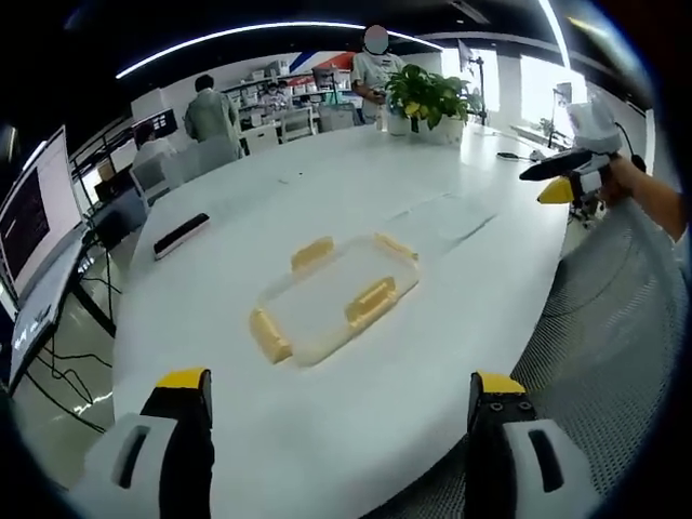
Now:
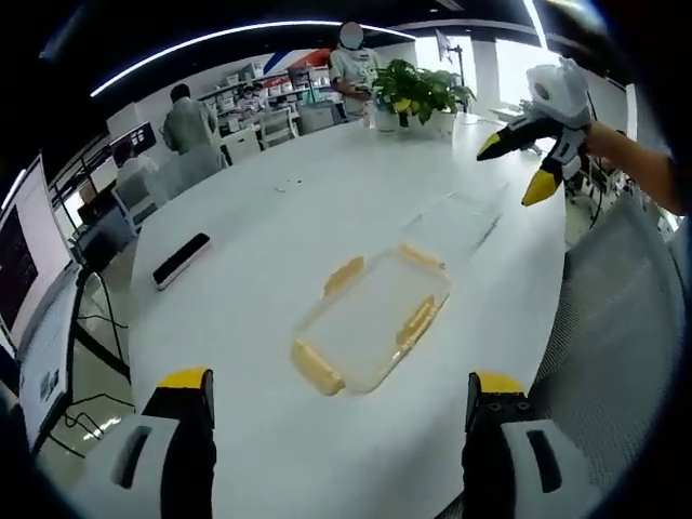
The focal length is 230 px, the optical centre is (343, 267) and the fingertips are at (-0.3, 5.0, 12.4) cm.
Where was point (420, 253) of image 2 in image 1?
[392, 242]
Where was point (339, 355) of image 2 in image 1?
[292, 326]
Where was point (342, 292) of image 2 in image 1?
[310, 270]
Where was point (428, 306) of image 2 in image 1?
[385, 287]
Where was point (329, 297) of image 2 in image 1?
[296, 273]
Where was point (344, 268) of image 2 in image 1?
[312, 246]
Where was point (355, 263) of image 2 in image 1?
[323, 242]
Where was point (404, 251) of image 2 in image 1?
[377, 238]
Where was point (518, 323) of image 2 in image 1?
[490, 319]
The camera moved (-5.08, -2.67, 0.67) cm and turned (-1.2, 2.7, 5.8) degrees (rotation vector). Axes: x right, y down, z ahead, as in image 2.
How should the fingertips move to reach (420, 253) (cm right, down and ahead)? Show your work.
Same point in image 1: (392, 242)
Lens distortion: small
With the camera's turn undone = (392, 242) rotated by (1.2, -2.7, -5.8) degrees = (378, 233)
Shift in x = 378 − 420 = -42 px
Pixels from centre = 378 − 343 = 35 px
Depth = (focal length × move right − pixels from centre × move ahead) / shift = (230 × (-5.08) − 35 × 0.67) / (-42) = (-1168.4 − 23.45) / (-42) = -1191.85 / (-42) = 28.4 cm
Right of the camera ≈ 9.9 cm
Down from the camera ≈ -1.8 cm
From the fingertips = (right, down, depth) − fingertips = (9.9, -1.8, 28.4) − (-0.3, 5.0, 12.4) = (10.2, -6.8, 16.0) cm
Is that point where the fingertips would close? no
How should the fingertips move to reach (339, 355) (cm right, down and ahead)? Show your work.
Same point in image 1: (292, 326)
Lens distortion: small
With the camera's turn undone = (292, 326) rotated by (1.2, -2.7, -5.8) degrees = (287, 327)
Shift in x = 287 − 339 = -52 px
Pixels from centre = 287 − 343 = -56 px
Depth = (focal length × move right − pixels from centre × move ahead) / shift = (230 × (-5.08) − (-56) × 0.67) / (-52) = (-1168.4 − (-37.52)) / (-52) = -1130.88 / (-52) = 21.7 cm
Right of the camera ≈ -0.3 cm
Down from the camera ≈ 8.8 cm
From the fingertips = (right, down, depth) − fingertips = (-0.3, 8.8, 21.7) − (-0.3, 5.0, 12.4) = (0.0, 3.8, 9.3) cm
Is that point where the fingertips would close? no
